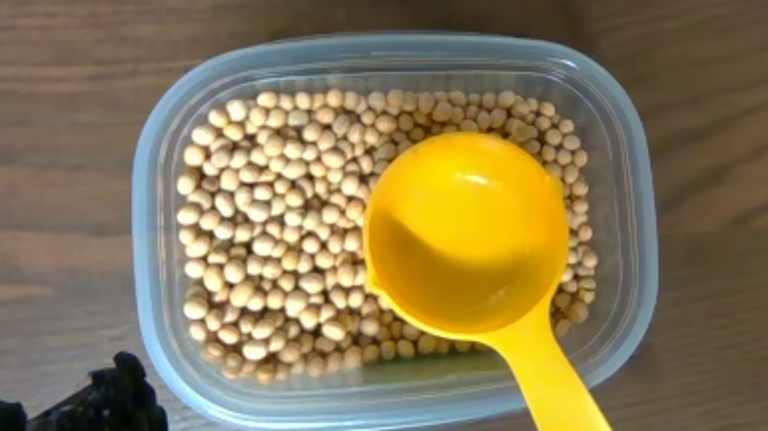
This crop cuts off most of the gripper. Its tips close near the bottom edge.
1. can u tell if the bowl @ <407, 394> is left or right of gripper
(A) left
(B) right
A
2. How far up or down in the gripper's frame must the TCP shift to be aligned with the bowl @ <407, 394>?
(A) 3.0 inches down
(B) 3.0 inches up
A
